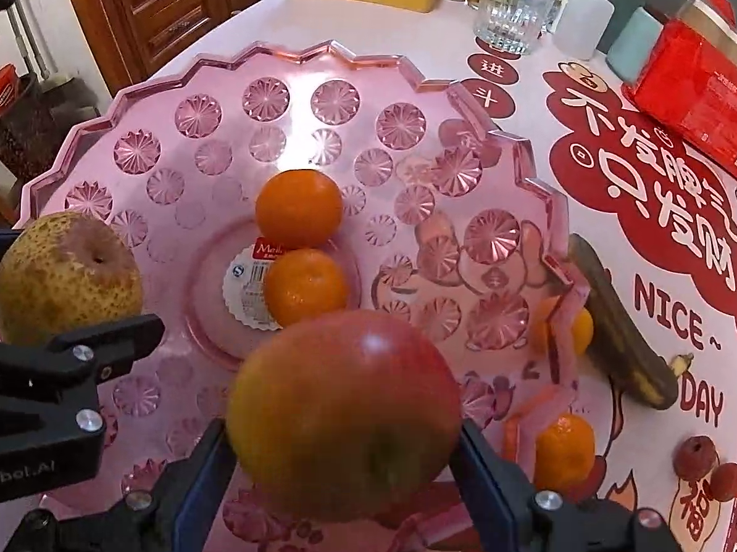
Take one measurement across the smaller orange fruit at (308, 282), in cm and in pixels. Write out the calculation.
Physical size ≈ 3.7 cm
Edge pixels: (264, 296), (342, 272)
Size in the image = √((342 − 264)² + (296 − 272)²) = 82 px
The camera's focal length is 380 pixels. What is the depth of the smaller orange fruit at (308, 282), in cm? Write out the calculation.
Depth = focal length × physical size ÷ size in the image = 380 × 3.7 ÷ 82 = 17.1 cm
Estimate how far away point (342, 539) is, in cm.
10.6
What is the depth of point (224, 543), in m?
0.106
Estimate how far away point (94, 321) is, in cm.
11.0
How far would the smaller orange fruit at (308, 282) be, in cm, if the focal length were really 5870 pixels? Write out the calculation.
Depth = focal length × physical size ÷ size in the image = 5870 × 3.7 ÷ 82 = 264.9 cm
